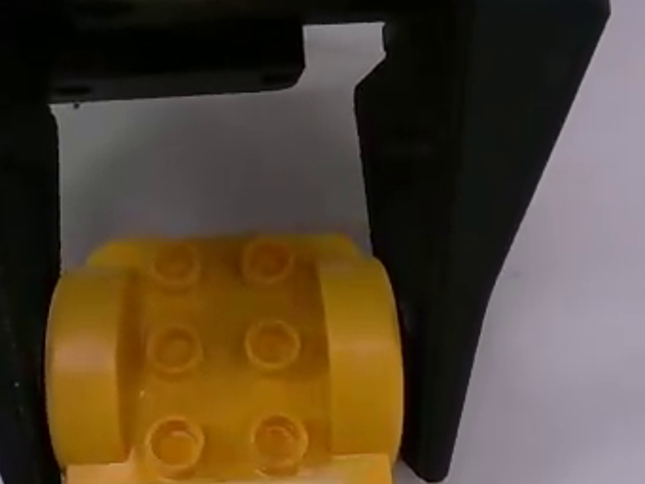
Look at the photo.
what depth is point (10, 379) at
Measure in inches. 3.9 inches
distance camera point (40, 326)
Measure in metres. 0.106 metres
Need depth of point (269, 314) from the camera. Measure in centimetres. 11.9 centimetres
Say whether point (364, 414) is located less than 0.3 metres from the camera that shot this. yes
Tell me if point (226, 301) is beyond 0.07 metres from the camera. yes
